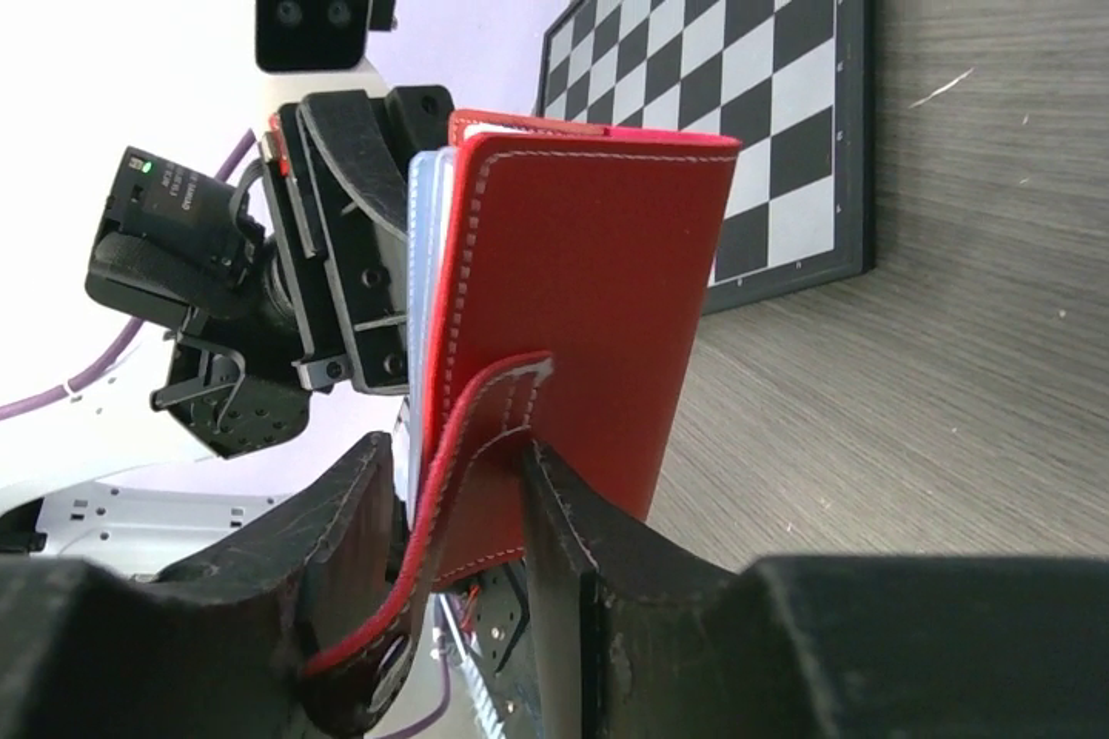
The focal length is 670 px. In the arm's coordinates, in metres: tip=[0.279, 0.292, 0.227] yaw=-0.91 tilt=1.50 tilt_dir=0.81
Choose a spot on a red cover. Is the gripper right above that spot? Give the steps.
Red cover: at (589, 200)
Spot straight below the gripper: (1009, 553)
Offset right in the image ~ 0.054 m, after correcting for the viewing angle (in raw pixels, the point is left of the landing spot)
Offset up in the image ~ 0.027 m
Image right, in the arm's axes = (cos(yaw), sin(yaw)) = (cos(-0.91), sin(-0.91)) = (0.614, -0.790)
Image up, in the arm's axes = (-sin(yaw), cos(yaw)) = (0.790, 0.614)
Move = offset right * image right + offset up * image up = 0.054 * (0.614, -0.790) + 0.027 * (0.790, 0.614) = (0.054, -0.026) m
Goal = tip + move = (0.279, 0.292) + (0.054, -0.026) = (0.333, 0.266) m
Length of the move = sqrt(0.054**2 + (-0.026)**2) = 0.060 m
Lined up (within 0.02 m)? 0.060 >= 0.02, so no
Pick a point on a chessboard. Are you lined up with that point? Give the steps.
Chessboard: at (749, 70)
Spot straight below the gripper: (1009, 553)
Offset right in the image ~ -0.015 m
Offset up in the image ~ 0.262 m
Image right, in the arm's axes = (cos(yaw), sin(yaw)) = (cos(-0.91), sin(-0.91)) = (0.614, -0.790)
Image up, in the arm's axes = (-sin(yaw), cos(yaw)) = (0.790, 0.614)
Move = offset right * image right + offset up * image up = -0.015 * (0.614, -0.790) + 0.262 * (0.790, 0.614) = (0.198, 0.173) m
Goal = tip + move = (0.279, 0.292) + (0.198, 0.173) = (0.477, 0.465) m
Length of the move = sqrt(0.198**2 + 0.173**2) = 0.263 m
Lined up (within 0.02 m)? 0.263 >= 0.02, so no
